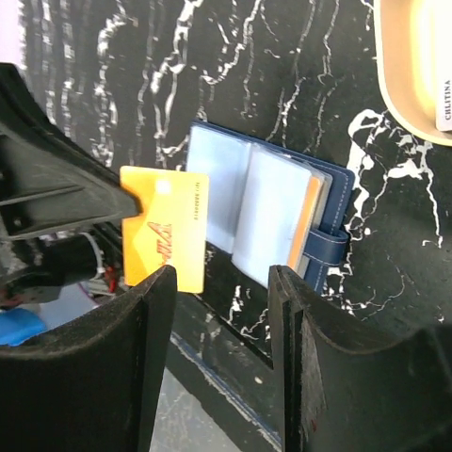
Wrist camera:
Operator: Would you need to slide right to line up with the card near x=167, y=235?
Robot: No.
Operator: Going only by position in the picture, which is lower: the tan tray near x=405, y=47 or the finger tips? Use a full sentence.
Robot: The finger tips are lower in the picture.
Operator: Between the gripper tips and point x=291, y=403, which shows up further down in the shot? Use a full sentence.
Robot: In the shot, point x=291, y=403 appears further down.
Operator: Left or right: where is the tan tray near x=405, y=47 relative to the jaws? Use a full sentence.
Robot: To bring the tool in line with the tan tray near x=405, y=47, nudge it right.
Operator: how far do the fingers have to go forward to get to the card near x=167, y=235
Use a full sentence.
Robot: Moving straight along its axis, the tool tip reaches the level of the card near x=167, y=235 after 2.7 inches.
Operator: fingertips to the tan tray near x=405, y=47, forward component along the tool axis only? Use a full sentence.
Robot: The gripper's remaining advance to be level with the tan tray near x=405, y=47 is 3.8 inches.
